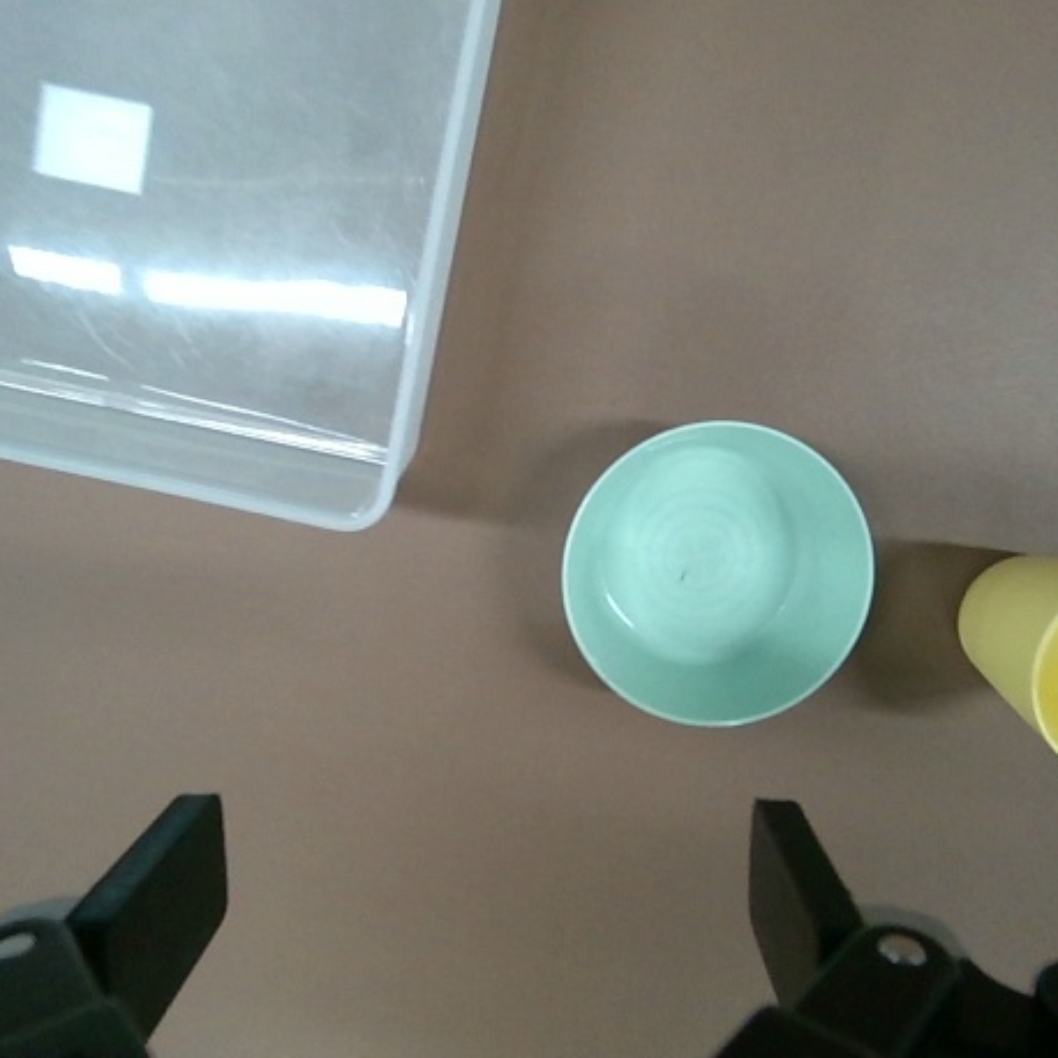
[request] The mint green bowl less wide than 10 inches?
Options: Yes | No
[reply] Yes
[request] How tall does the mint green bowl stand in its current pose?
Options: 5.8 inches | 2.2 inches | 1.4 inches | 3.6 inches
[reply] 1.4 inches
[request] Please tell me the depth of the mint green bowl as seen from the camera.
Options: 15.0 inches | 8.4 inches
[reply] 15.0 inches
